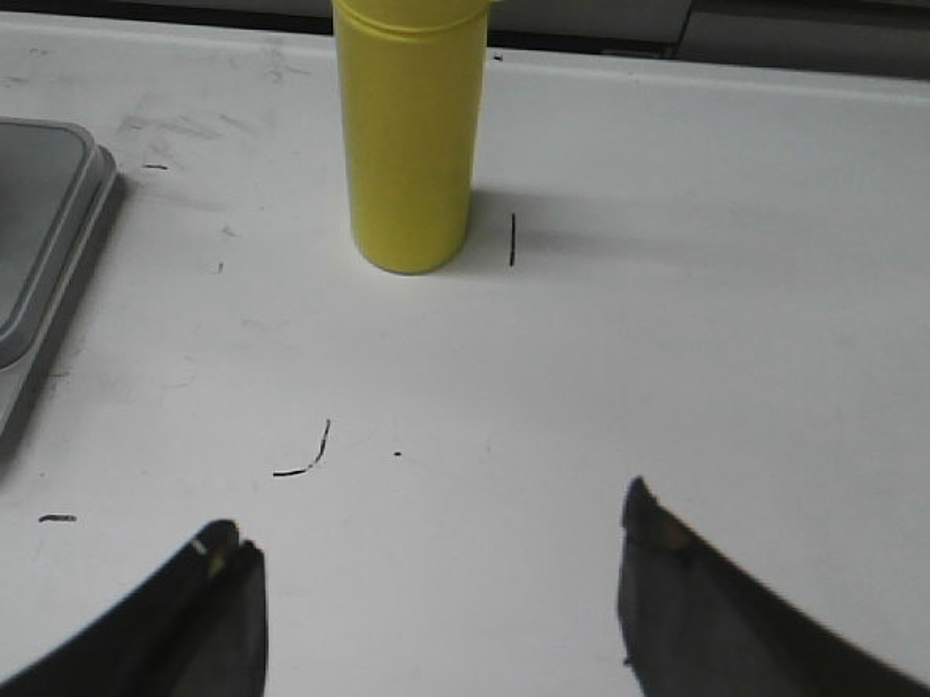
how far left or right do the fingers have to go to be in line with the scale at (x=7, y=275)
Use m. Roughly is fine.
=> left by 0.19m
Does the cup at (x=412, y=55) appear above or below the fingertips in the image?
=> above
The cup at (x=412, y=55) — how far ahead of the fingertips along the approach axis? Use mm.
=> 209mm
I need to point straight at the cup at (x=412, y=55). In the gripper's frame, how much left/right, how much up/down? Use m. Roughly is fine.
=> left by 0.01m; up by 0.07m
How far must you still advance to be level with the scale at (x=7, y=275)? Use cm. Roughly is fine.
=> 25cm
